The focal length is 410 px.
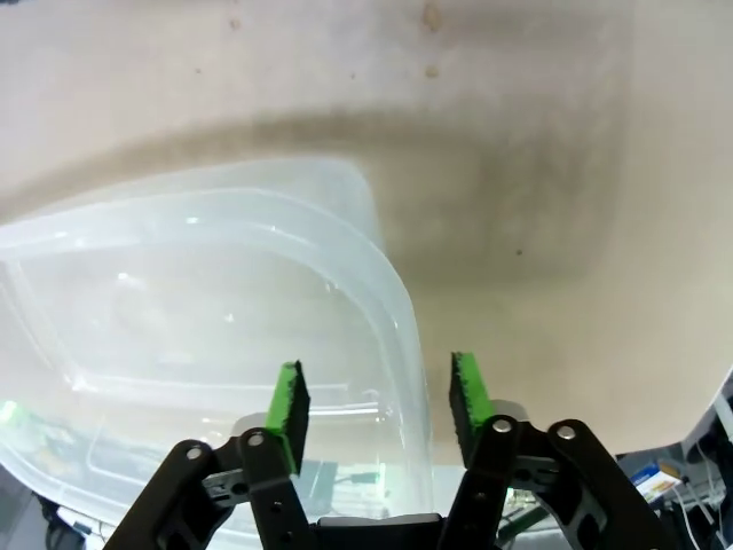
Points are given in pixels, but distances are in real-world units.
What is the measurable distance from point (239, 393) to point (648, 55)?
28.3 centimetres

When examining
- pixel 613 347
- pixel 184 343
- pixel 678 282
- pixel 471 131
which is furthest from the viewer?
pixel 184 343

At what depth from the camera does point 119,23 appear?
0.14 meters

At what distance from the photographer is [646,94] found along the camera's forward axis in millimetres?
132

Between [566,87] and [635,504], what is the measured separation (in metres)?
0.14

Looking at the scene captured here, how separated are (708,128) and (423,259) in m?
0.15

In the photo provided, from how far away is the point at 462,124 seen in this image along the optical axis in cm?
15.3

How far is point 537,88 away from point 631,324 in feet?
0.45

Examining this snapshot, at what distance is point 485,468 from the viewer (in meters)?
0.09

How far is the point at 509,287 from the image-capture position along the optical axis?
192mm

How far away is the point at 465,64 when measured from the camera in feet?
0.46

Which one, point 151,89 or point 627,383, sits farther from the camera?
point 627,383

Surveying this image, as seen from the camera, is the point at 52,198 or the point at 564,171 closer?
the point at 564,171

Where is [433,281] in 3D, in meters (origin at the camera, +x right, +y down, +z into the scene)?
(0.031, -0.001, 0.195)

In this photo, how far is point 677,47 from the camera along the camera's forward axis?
117 millimetres

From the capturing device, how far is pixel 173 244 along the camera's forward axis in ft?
0.64

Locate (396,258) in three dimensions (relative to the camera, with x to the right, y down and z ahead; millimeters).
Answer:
(14, -12, 191)

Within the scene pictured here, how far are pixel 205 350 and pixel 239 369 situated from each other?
2.4 cm

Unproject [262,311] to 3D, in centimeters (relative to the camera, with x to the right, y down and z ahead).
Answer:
(-5.4, 1.4, 21.1)

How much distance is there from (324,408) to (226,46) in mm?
203

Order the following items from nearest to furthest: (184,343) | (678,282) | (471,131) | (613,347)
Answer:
(471,131) < (678,282) < (613,347) < (184,343)

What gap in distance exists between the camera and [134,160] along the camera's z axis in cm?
17.4

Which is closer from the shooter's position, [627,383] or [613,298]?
[613,298]
